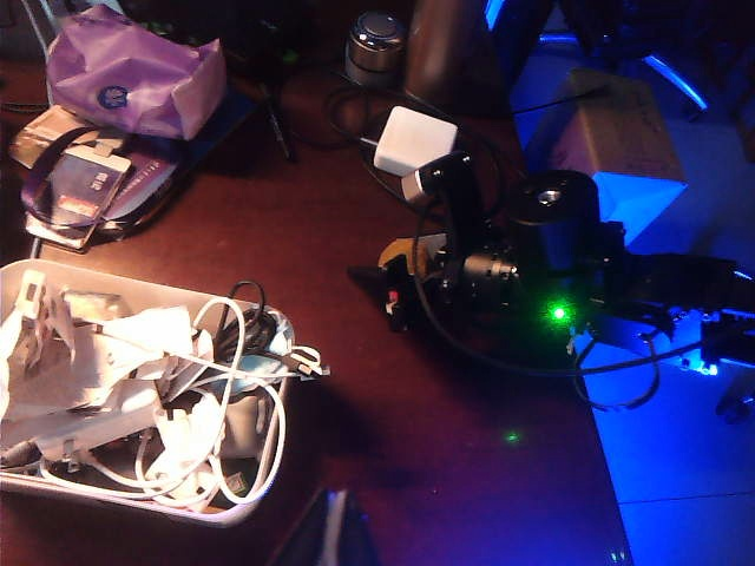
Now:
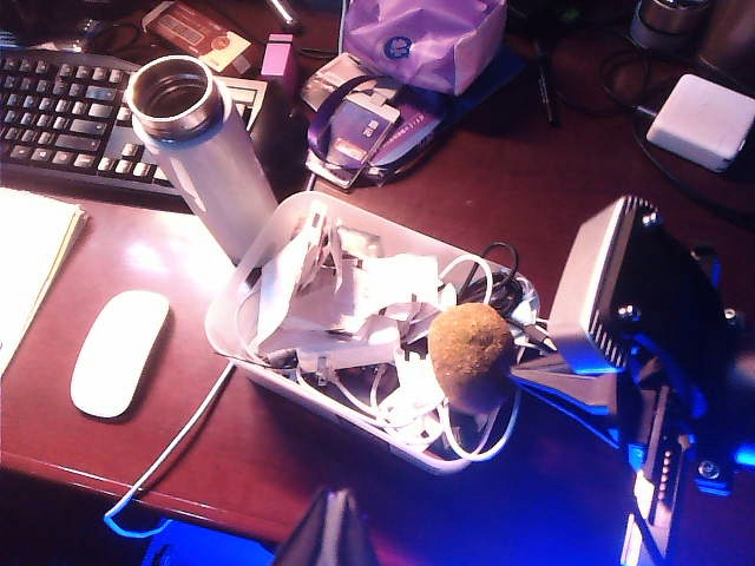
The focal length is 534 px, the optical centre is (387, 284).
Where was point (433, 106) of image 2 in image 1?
[166, 152]
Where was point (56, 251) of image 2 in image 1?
out of view
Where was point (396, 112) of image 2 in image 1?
[127, 162]
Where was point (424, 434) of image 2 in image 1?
[199, 490]
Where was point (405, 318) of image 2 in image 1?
[160, 376]
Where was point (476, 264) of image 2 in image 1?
[226, 306]
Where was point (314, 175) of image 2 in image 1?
[38, 239]
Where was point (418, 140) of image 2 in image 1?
[155, 188]
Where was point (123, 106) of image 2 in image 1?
out of view
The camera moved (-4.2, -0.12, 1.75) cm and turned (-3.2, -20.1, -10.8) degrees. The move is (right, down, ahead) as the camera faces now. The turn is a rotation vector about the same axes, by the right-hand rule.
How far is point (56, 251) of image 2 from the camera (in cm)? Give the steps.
Same point in image 1: out of view, so can't triangulate
Depth by eye ≈ 52.5 cm
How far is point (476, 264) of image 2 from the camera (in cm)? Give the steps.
Same point in image 1: (226, 306)
Lens distortion: small
With the camera's turn undone = (226, 306) rotated by (3.2, 20.1, 10.8) degrees = (419, 264)
Disparity in x = 419 − 476 = -57 px
Pixels from centre = 419 − 387 = 32 px
Depth = (focal length × move right − pixels from centre × move ahead) / disparity = (534 × (-4.2) − 32 × 1.75) / (-57) = (-2242.8 − 56) / (-57) = -2298.8 / (-57) = 40.3 cm
